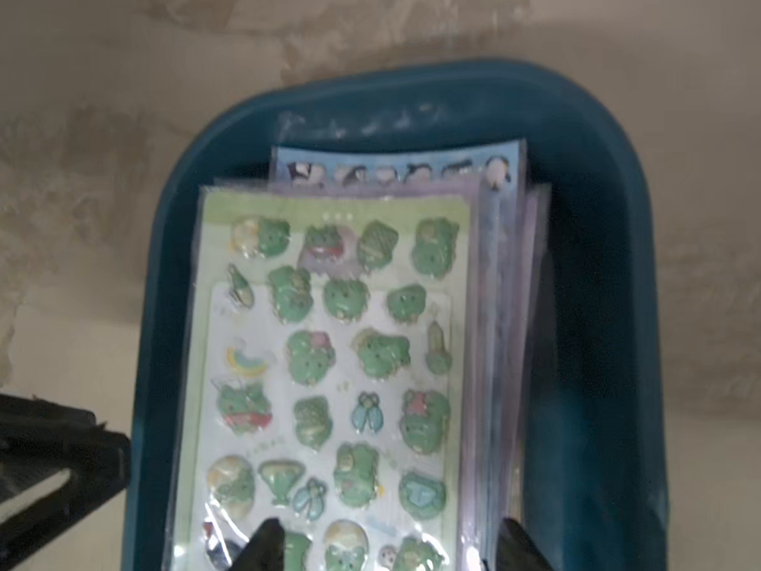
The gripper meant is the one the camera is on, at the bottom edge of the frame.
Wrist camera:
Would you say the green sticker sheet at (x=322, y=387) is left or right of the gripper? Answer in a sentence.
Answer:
Compared with the jaws, the green sticker sheet is off to the left.
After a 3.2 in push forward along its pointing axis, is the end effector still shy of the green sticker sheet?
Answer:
No
